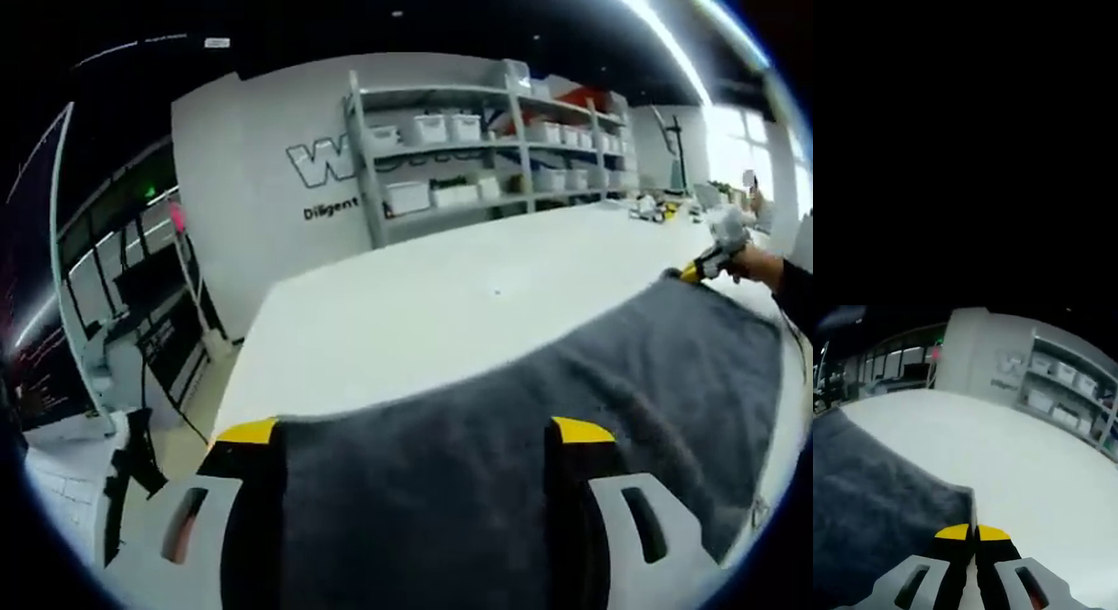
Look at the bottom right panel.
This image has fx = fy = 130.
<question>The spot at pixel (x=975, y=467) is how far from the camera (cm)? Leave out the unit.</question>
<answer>21.2</answer>
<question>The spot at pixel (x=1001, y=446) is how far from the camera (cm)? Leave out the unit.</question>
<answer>29.3</answer>
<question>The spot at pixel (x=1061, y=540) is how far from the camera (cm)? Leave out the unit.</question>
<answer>11.4</answer>
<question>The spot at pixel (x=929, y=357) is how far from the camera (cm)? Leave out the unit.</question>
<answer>274.1</answer>
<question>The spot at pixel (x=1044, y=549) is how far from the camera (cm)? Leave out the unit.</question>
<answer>10.5</answer>
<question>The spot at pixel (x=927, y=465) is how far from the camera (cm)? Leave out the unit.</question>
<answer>19.5</answer>
